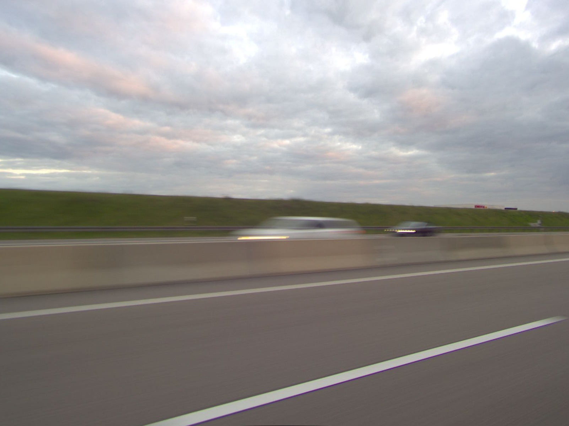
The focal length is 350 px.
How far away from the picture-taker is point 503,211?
5808 centimetres

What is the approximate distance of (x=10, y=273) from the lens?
599 centimetres

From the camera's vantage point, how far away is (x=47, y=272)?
625cm

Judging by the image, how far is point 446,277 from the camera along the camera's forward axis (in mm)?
8506

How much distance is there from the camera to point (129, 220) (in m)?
27.4

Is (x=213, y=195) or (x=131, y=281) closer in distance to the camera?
(x=131, y=281)

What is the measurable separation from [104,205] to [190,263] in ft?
78.1

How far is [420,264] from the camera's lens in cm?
1077

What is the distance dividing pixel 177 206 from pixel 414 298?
27.3 m

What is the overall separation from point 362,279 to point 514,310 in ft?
10.4

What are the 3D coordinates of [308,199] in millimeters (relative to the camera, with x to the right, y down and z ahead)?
(2729, -1460, 39678)

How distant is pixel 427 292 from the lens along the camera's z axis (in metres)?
6.84

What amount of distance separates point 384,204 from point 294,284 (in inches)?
1610

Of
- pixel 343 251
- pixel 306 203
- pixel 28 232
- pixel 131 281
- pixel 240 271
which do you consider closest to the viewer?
pixel 131 281

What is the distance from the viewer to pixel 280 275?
8.30 m

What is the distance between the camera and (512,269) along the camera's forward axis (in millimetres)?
10140

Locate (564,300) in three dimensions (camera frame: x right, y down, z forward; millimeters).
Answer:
(5134, 1555, 6383)

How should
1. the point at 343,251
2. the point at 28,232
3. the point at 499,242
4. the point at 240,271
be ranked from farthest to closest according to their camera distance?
the point at 28,232 > the point at 499,242 > the point at 343,251 > the point at 240,271

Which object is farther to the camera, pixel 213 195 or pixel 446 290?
pixel 213 195

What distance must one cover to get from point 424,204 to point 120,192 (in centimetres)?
3940

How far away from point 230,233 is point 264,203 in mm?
7244

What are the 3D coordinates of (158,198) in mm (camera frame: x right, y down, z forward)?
(-11214, -1196, 31277)

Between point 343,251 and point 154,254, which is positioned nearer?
point 154,254
